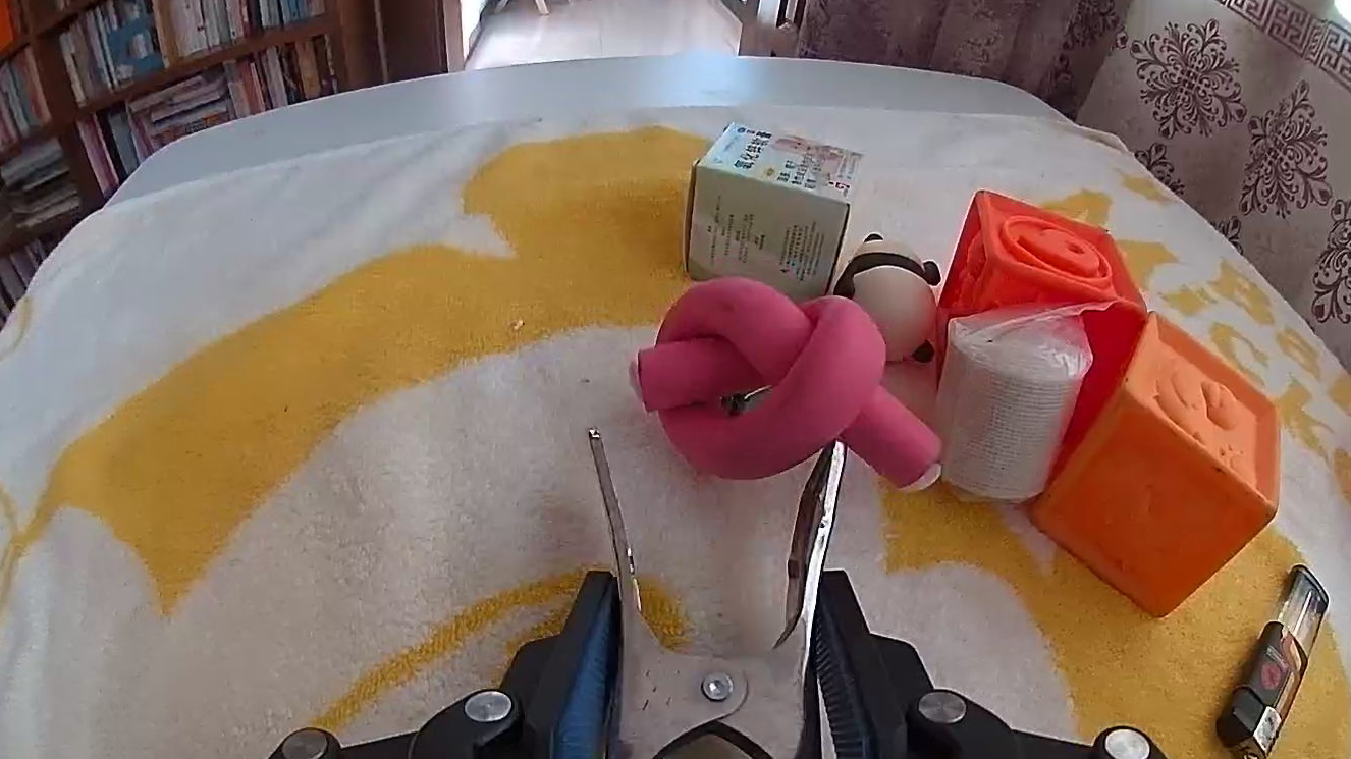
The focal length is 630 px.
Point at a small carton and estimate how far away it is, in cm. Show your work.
Pixel: (772, 209)
Edges: (687, 194), (846, 227)
Size in pixels = sqrt((846 - 687)**2 + (227 - 194)**2) = 162 px
Real size ~ 5.2 cm
Distance from the camera = focal length * real size / size in pixels = 630 * 5.2 / 162 = 20.2 cm
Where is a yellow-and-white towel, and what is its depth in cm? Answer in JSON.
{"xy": [249, 422], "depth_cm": 15.3}
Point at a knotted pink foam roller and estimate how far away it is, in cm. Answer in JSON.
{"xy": [778, 391], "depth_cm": 12.7}
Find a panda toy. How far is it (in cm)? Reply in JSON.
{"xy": [897, 300], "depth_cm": 18.6}
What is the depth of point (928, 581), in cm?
14.6
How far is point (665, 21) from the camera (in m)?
2.690
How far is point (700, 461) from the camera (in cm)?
14.1
